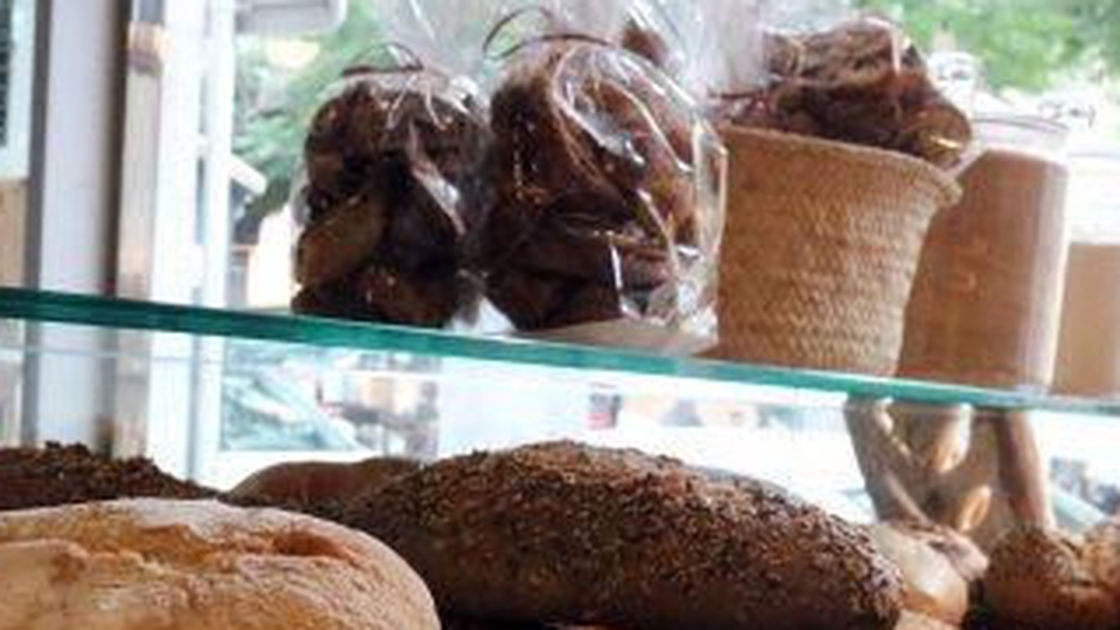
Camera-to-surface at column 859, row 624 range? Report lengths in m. 1.25 metres
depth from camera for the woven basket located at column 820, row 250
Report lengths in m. 1.50 metres
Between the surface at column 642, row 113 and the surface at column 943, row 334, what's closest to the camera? the surface at column 642, row 113
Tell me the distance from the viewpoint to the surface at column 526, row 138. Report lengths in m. 1.35 metres
